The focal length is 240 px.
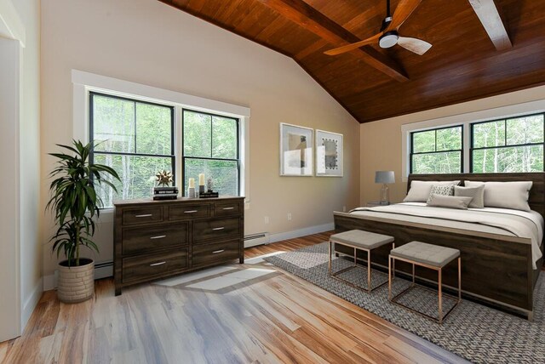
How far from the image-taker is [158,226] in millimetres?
2553

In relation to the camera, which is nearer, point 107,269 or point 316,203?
point 107,269

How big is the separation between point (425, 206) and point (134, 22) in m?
4.56

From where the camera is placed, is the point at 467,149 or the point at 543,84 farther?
the point at 467,149

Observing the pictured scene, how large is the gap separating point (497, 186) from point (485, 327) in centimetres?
247

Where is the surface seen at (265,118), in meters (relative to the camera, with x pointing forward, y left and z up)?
(4.14, 0.12, 1.07)

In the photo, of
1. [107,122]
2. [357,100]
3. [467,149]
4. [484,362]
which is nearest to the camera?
[484,362]

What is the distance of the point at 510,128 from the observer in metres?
3.90

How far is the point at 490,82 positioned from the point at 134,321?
5436 millimetres

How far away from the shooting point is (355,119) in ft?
19.0

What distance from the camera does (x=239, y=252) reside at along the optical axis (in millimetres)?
3164

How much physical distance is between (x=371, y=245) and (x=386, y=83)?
3.33 meters

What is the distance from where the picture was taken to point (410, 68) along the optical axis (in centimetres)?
397

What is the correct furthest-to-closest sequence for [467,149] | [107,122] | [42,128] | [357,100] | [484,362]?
[357,100]
[467,149]
[107,122]
[42,128]
[484,362]

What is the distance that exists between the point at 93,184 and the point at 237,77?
250 cm

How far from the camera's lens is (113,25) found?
110 inches

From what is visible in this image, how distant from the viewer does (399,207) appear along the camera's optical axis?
3.38 metres

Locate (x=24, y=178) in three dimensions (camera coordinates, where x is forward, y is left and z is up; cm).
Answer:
(188, 191, 3)

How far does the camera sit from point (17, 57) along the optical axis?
5.69 feet

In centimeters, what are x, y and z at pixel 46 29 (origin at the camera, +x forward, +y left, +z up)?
(243, 224, 152)

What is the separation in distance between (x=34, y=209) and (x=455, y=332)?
11.6ft

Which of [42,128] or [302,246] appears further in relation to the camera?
[302,246]

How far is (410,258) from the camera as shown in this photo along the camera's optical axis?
6.76 ft
